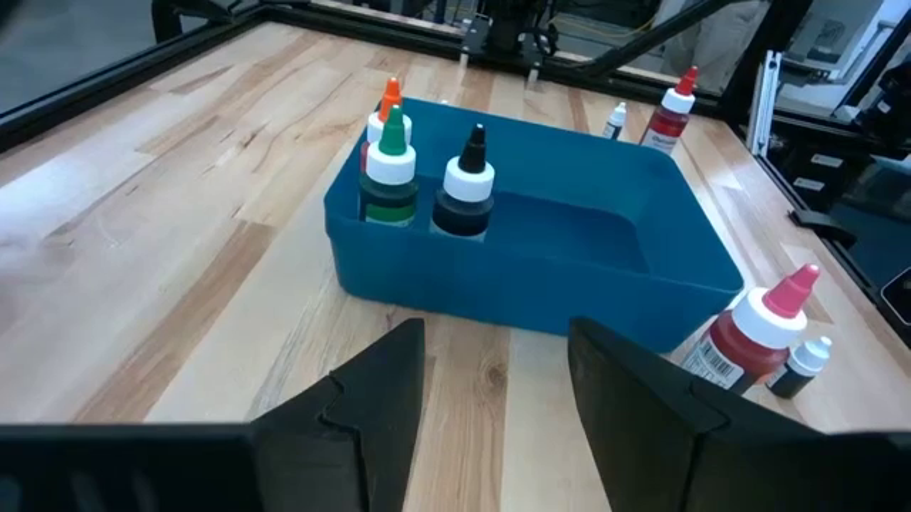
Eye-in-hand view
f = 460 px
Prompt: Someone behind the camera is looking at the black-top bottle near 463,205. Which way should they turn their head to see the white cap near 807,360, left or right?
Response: right

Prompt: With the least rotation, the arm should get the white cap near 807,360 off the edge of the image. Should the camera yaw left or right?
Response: left

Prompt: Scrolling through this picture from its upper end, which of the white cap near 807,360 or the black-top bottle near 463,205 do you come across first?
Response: the black-top bottle

